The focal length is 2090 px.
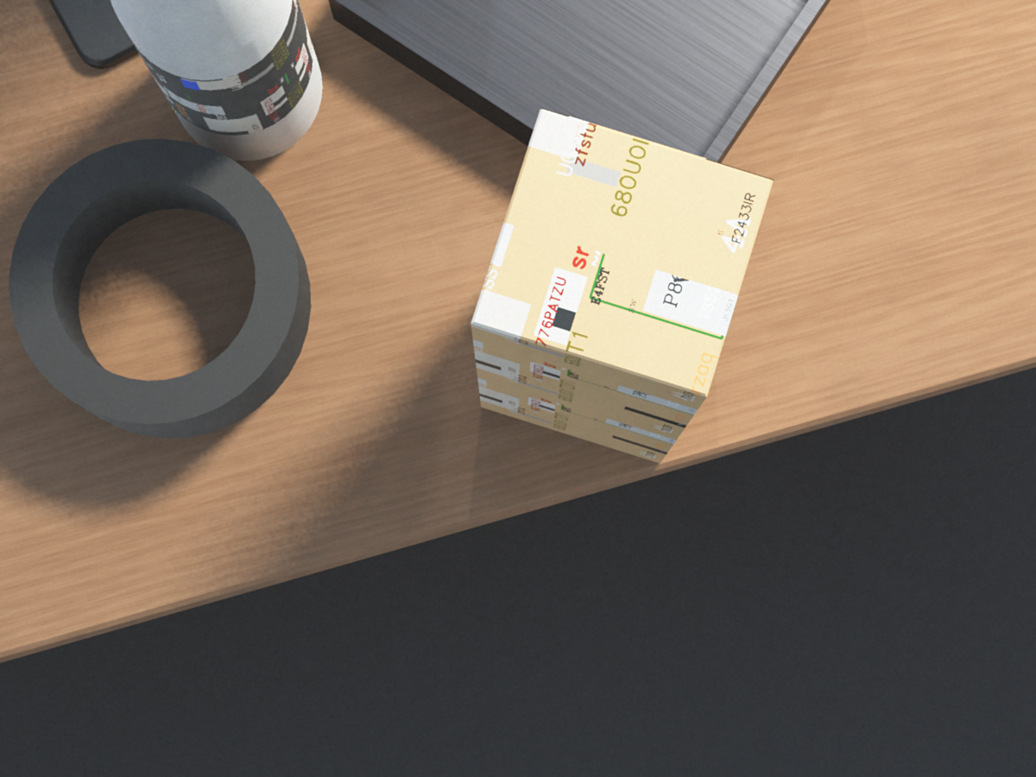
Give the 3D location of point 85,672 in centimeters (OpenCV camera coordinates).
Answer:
(-33.7, 22.2, 163.1)

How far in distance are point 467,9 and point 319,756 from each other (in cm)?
90.6

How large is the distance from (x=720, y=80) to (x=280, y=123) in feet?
0.583

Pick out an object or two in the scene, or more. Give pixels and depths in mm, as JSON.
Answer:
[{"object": "box", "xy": [613, 285], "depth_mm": 626}]

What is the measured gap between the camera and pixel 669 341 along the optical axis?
2.047 ft

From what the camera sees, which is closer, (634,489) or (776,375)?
(776,375)

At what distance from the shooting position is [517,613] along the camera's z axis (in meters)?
1.638

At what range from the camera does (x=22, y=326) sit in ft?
2.555

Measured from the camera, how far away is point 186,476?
0.820m

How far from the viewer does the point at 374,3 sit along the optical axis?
2.764 ft

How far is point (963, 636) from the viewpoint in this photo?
163.7cm

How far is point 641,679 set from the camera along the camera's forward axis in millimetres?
1632

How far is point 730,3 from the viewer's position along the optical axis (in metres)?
0.843

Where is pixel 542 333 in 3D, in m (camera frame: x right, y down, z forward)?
(0.007, -0.016, 0.624)

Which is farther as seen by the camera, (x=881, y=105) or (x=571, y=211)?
(x=881, y=105)

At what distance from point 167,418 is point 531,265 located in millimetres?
205
